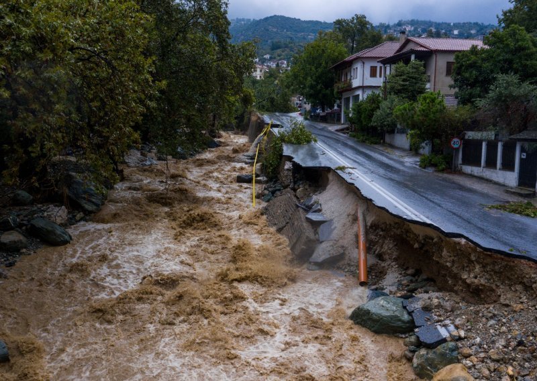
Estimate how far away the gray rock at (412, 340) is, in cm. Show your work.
Endpoints: (403, 342), (420, 342)
Physical size ≈ 32.0 cm
Apparent size = 420 - 403 = 17 px
Focal length ≈ 450 px
Depth = focal length × physical size / apparent size = 450 × 32.0 / 17 = 847.1 cm
